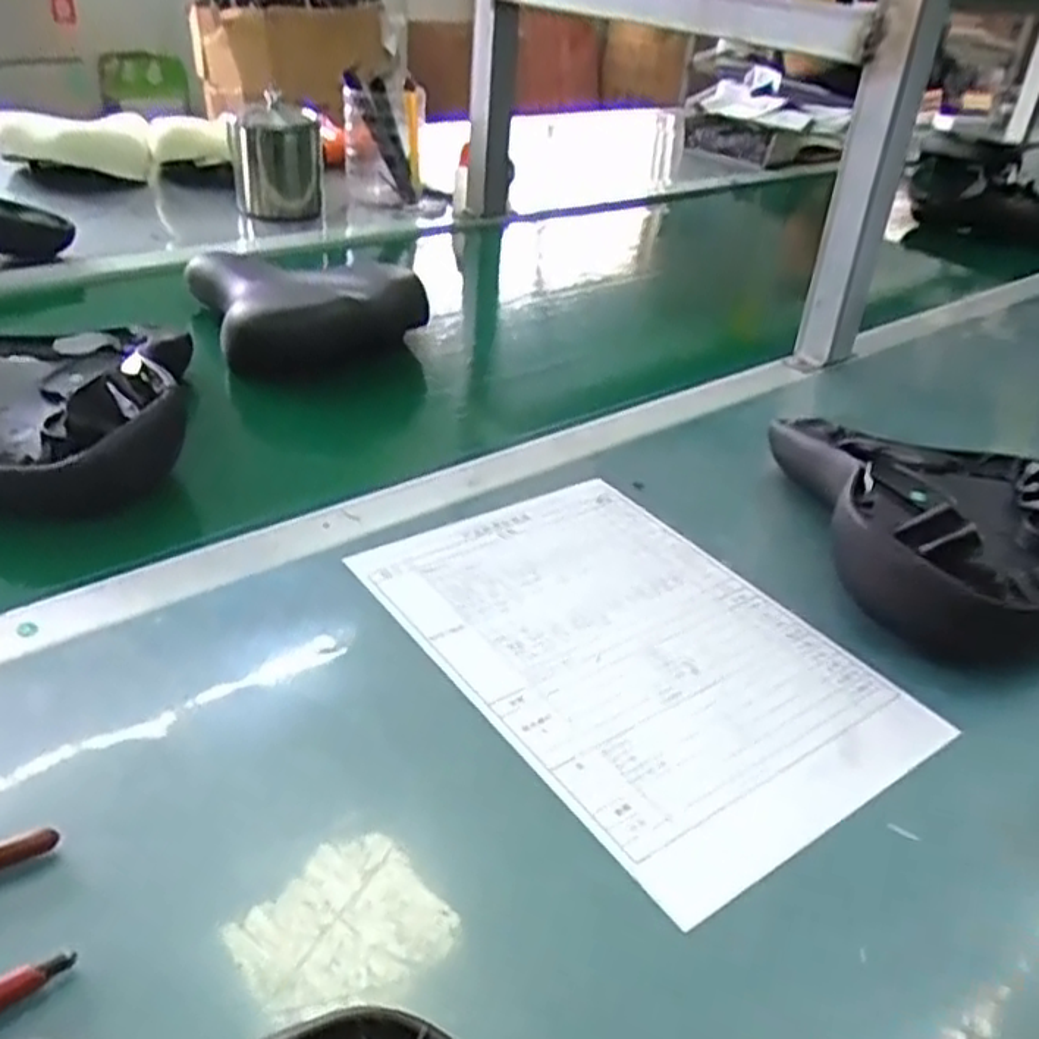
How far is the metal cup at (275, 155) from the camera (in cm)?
117.6
